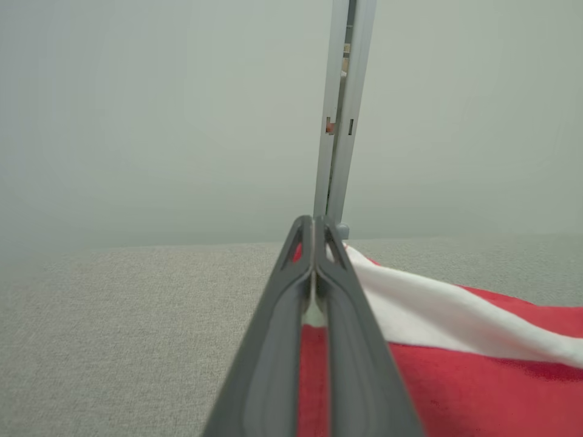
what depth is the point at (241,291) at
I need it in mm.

Depth: 324 mm.

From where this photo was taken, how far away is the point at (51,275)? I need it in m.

I'd say 0.351 m.

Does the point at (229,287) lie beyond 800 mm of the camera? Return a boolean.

false

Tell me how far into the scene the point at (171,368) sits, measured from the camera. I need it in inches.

9.6 in from the camera.

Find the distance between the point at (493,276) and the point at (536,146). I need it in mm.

Just about 596 mm.

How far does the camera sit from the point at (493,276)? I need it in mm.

The depth is 367 mm.

